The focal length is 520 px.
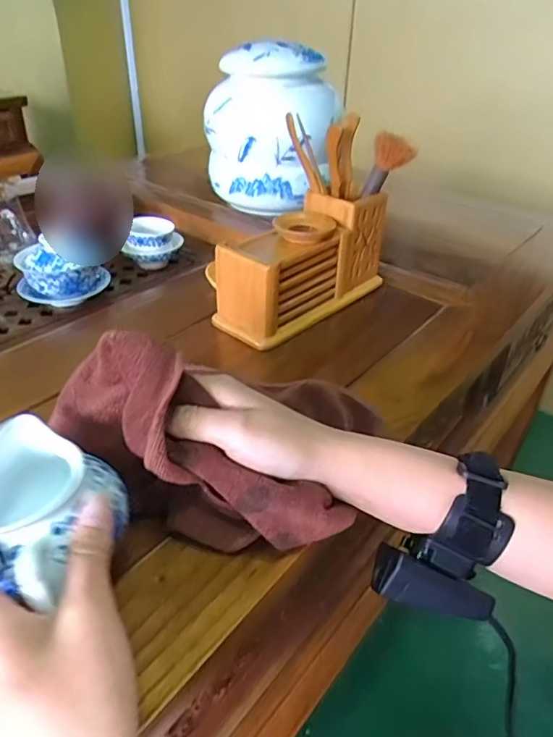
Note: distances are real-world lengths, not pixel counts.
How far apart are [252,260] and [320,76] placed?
1.382ft

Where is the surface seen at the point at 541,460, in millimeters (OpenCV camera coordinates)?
(908, 317, 1800)

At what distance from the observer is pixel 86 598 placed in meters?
0.215

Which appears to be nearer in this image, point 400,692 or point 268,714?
point 268,714

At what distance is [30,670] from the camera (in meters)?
0.192

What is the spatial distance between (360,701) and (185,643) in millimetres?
925

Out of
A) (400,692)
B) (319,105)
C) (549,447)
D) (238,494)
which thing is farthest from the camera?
(549,447)

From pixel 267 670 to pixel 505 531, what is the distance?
0.200 metres

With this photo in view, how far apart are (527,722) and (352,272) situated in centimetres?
96.2

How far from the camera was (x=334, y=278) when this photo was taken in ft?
1.767

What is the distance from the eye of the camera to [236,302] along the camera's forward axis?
19.11 inches

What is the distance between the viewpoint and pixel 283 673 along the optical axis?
1.268ft

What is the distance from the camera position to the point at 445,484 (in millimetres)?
299

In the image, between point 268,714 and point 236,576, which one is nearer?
point 236,576

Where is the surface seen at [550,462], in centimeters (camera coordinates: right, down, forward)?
(95.0, 32.5, 181.9)

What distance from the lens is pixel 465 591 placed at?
31.7 centimetres

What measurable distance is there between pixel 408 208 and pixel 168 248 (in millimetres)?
446

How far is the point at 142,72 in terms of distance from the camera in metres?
2.375

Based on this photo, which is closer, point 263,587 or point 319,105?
point 263,587

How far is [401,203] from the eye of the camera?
0.907 metres

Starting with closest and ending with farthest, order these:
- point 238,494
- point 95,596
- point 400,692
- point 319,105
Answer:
1. point 95,596
2. point 238,494
3. point 319,105
4. point 400,692

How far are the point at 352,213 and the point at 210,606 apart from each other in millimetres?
380

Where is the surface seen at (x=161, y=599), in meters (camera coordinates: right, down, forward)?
(-0.062, 0.124, 0.281)
